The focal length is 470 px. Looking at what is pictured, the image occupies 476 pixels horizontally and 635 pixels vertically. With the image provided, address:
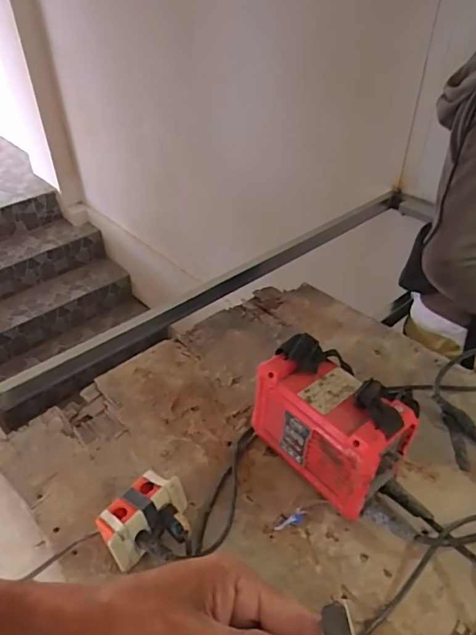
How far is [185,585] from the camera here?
24.6 cm

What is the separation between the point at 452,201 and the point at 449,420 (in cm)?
35.3

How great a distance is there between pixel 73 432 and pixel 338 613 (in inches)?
24.76

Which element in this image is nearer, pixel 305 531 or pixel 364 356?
pixel 305 531

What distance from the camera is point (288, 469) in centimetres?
72.6

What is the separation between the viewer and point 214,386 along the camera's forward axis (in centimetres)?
84.7

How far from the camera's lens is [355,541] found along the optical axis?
640mm

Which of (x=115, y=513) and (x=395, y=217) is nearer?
(x=115, y=513)

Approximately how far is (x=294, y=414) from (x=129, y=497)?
0.809 ft

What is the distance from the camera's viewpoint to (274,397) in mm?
676

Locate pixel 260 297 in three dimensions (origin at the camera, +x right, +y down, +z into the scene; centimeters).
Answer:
(5.1, -4.5, 106.4)

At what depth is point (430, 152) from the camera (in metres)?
1.435

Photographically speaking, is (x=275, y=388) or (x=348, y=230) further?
(x=348, y=230)

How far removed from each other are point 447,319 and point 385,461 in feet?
1.463

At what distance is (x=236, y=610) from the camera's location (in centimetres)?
24.3

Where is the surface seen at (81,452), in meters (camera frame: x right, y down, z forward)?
(-0.247, 0.213, 0.745)

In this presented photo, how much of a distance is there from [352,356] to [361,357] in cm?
1.7

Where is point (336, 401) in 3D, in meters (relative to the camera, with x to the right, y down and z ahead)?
(0.134, 0.114, 0.639)

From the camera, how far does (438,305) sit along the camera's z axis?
0.960 m

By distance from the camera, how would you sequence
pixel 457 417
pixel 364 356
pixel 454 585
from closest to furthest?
pixel 454 585
pixel 457 417
pixel 364 356

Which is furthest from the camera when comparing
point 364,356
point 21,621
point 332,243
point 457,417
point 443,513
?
point 332,243

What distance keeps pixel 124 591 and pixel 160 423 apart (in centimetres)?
54.7

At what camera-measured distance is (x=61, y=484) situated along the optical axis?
0.701 meters
